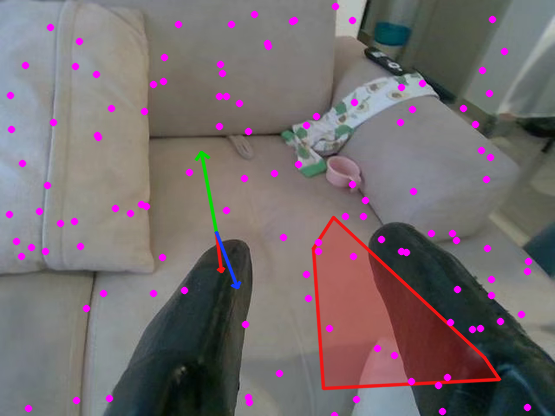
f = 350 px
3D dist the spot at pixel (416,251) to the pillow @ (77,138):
58.4 cm.
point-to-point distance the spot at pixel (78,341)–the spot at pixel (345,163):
62.8 cm.
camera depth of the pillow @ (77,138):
54.2 cm.
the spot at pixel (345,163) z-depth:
82.7 cm.
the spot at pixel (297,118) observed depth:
92.4 cm.
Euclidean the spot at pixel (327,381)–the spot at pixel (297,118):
64.9 cm.
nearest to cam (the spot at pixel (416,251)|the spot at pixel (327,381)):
The spot at pixel (416,251).
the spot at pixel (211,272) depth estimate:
7.5 cm.
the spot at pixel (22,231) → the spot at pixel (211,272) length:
52.8 cm.
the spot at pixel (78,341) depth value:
49.0 cm.
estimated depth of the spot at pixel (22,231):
48.3 cm.
